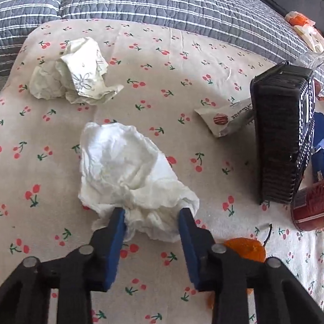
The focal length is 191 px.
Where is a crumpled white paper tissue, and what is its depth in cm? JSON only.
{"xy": [129, 176], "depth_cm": 12.0}
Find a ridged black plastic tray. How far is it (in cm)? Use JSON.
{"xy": [283, 133], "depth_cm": 10.5}
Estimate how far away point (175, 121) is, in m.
0.172
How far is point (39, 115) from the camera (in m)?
0.149
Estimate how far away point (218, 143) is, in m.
0.174
